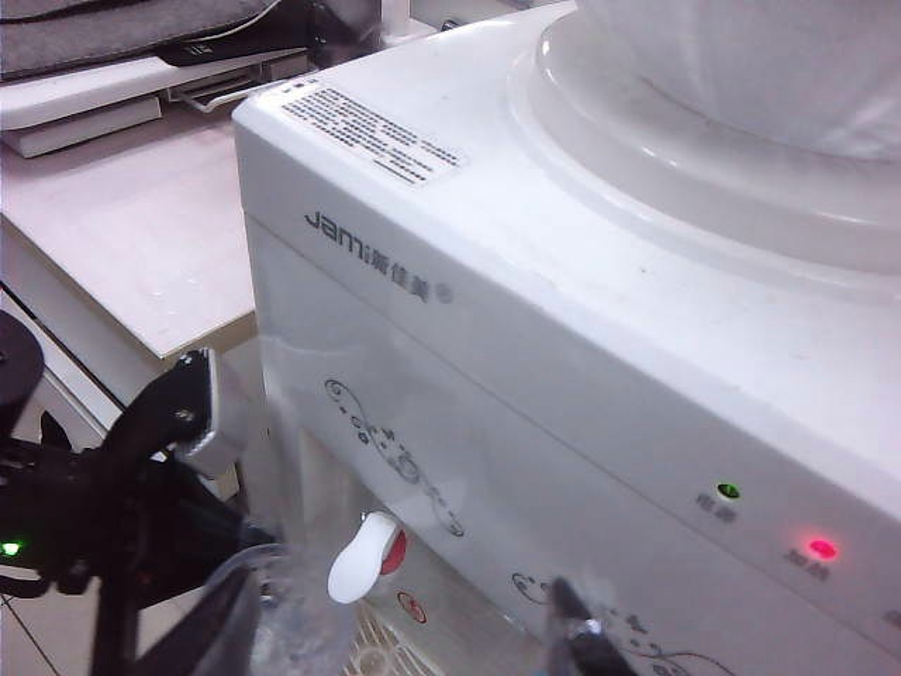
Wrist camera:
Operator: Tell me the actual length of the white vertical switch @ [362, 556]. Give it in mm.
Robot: Roughly 44mm at its longest.
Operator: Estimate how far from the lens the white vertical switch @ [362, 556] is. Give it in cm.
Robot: Somewhere near 28.3cm.
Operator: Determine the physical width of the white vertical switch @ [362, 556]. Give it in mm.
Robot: My estimate is 18mm.
